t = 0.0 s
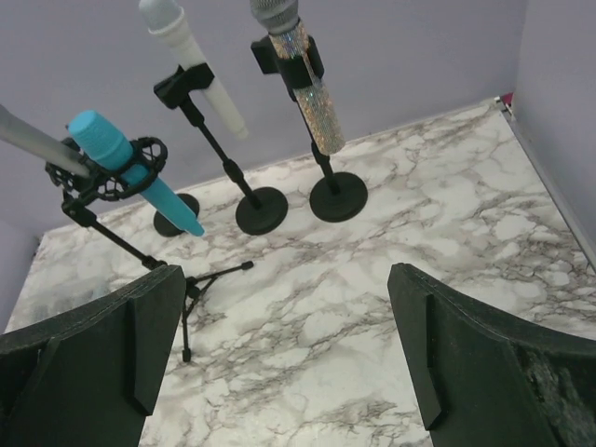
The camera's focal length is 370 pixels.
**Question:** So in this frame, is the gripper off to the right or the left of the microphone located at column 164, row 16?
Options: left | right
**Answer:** right

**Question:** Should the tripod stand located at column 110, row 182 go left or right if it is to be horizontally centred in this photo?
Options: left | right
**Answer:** right

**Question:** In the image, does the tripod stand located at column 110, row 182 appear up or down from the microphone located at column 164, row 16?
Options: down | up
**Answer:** down

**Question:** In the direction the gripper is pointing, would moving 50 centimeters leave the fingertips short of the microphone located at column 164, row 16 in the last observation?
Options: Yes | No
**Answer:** No

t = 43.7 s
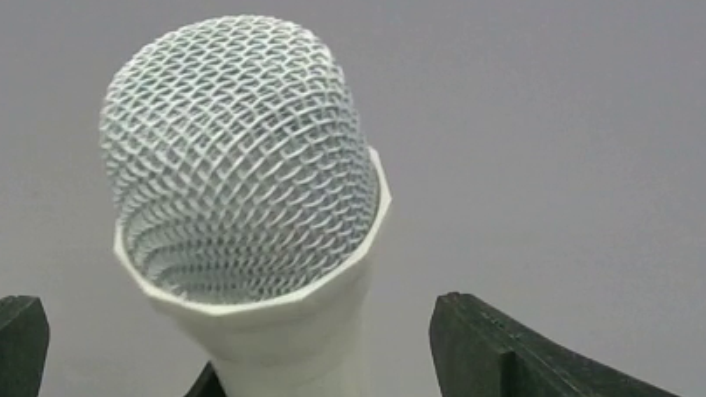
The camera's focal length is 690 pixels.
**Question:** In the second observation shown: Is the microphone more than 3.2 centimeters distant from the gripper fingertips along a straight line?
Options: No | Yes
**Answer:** Yes

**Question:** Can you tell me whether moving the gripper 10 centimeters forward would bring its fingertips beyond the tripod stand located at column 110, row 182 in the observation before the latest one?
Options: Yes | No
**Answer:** No

